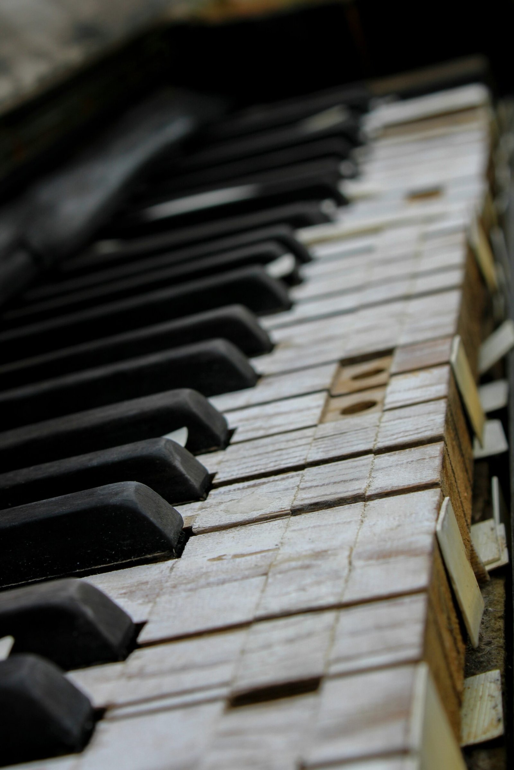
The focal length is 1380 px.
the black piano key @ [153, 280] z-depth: 0.41 m.
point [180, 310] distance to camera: 0.39 m.
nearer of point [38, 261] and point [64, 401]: Point [64, 401].
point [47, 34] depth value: 0.50 m.
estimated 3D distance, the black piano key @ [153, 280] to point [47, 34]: 0.14 m.
